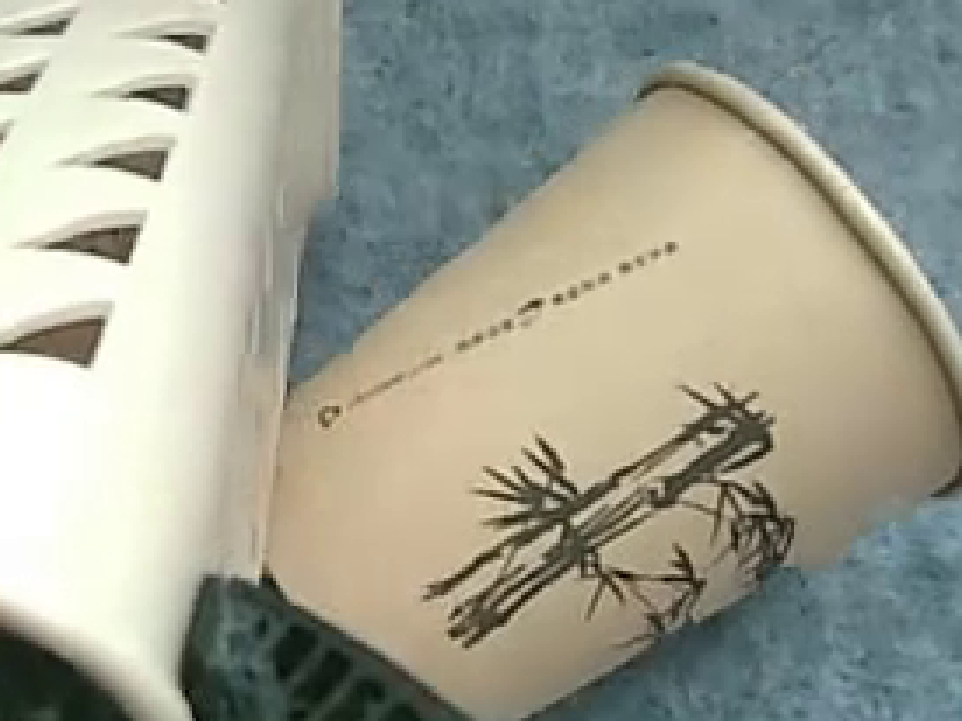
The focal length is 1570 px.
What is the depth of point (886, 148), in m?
0.276
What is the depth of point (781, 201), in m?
0.216
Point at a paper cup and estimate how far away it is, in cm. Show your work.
Pixel: (627, 407)
Edges: (455, 256), (748, 590)
Apparent size = √((748 - 455)² + (590 - 256)²) = 444 px
Real size ≈ 6.4 cm
Depth = focal length · real size / apparent size = 1570 · 6.4 / 444 = 22.6 cm
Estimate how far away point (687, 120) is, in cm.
23.1
